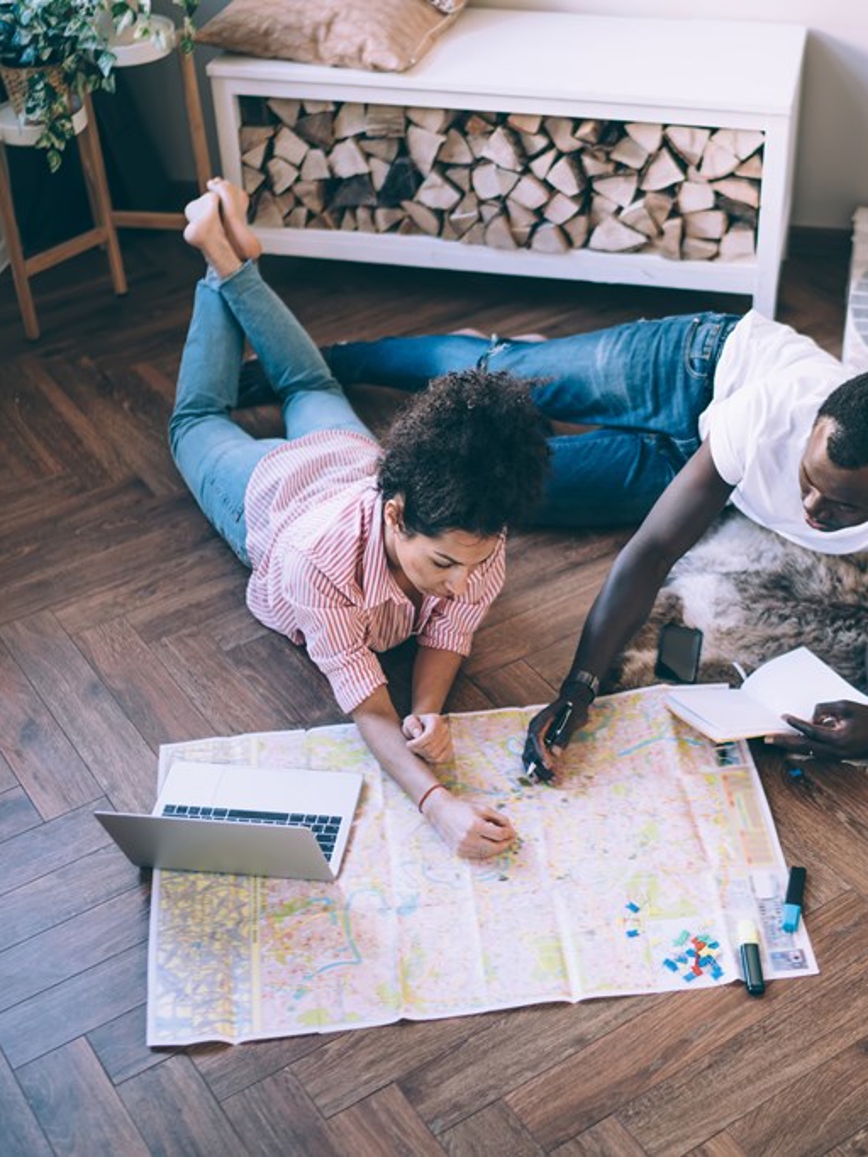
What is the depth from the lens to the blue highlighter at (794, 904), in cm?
204.9
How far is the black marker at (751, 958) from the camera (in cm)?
197.8
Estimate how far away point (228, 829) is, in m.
2.109
